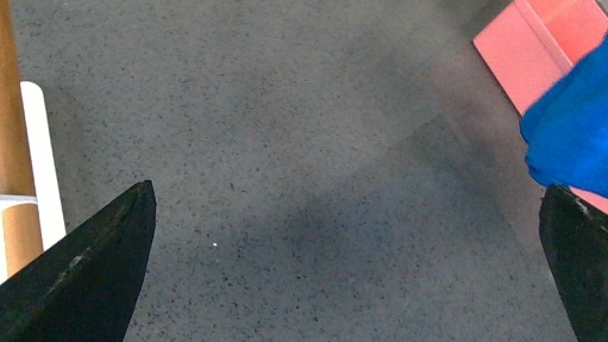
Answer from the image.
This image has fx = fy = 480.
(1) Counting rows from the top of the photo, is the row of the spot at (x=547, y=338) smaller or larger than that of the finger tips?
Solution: The row number is larger for the spot at (x=547, y=338).
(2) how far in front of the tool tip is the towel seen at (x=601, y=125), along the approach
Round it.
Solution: 9 inches forward.
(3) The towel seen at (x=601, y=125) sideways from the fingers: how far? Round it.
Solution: About 9 inches right, I think.
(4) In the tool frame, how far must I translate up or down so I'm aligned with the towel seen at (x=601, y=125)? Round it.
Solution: It's 5 inches down.
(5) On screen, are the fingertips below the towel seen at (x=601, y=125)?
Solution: Yes.
